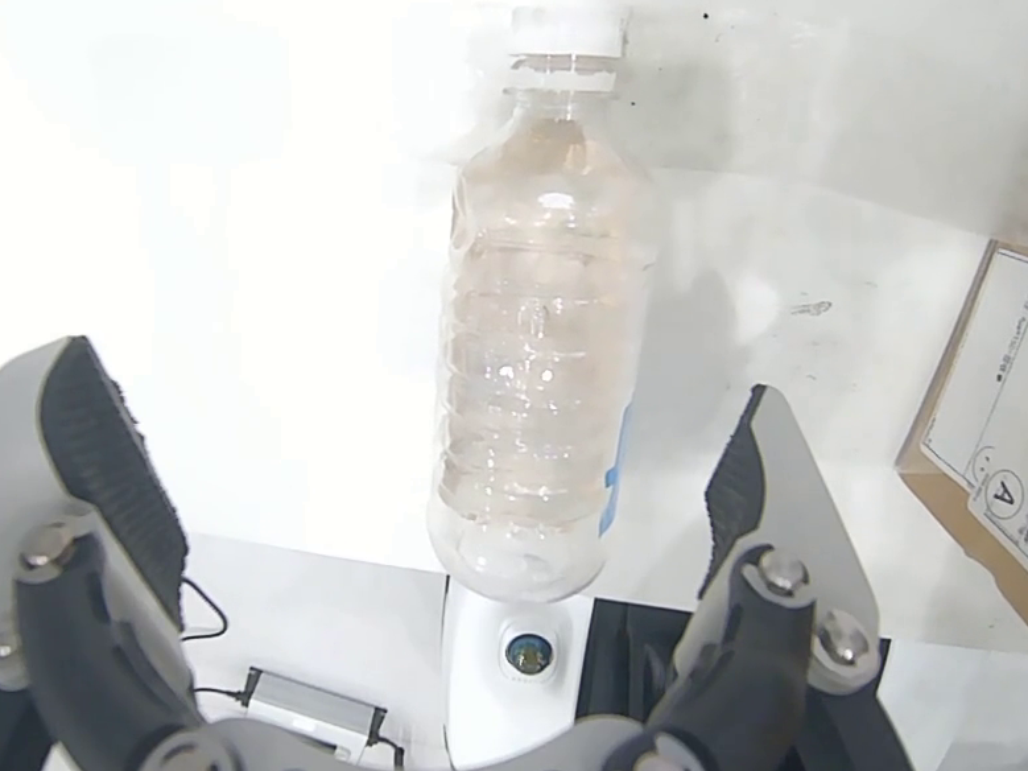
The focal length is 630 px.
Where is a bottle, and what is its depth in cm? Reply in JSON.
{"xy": [552, 230], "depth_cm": 17.1}
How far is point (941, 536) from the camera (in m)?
0.252
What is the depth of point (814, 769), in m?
0.077
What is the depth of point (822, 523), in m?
0.095
